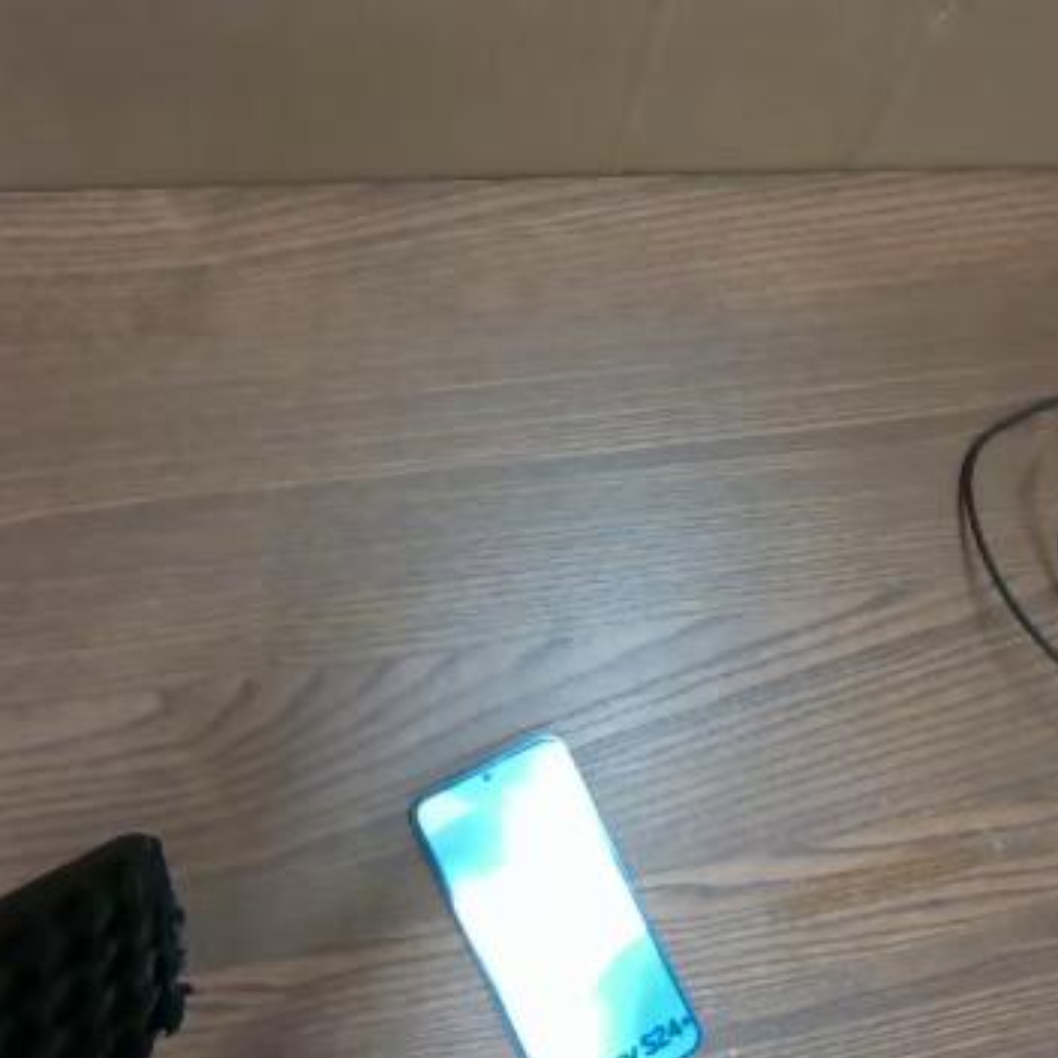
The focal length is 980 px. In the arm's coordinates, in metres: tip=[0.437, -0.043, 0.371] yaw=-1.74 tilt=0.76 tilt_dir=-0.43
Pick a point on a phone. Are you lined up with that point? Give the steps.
Phone: pixel (596, 1008)
Going straight down, the gripper lands at: (448, 831)
Gap right in the image ≈ 0.070 m
Gap up in the image ≈ -0.076 m
Image right, in the arm's axes = (cos(yaw), sin(yaw)) = (cos(-1.74), sin(-1.74)) = (-0.168, -0.986)
Image up, in the arm's axes = (-sin(yaw), cos(yaw)) = (0.986, -0.168)
Move = gap right × image right + gap up × image up = 0.070 × (-0.168, -0.986) + (-0.076) × (0.986, -0.168) = (-0.087, -0.056) m
Target = tip + move = (0.437, -0.043) + (-0.087, -0.056) = (0.350, -0.099) m
Length of the move = √((-0.087)² + (-0.056)²) = 0.103 m
Lined up (within 0.02 m)? 0.103 ≥ 0.02, so no
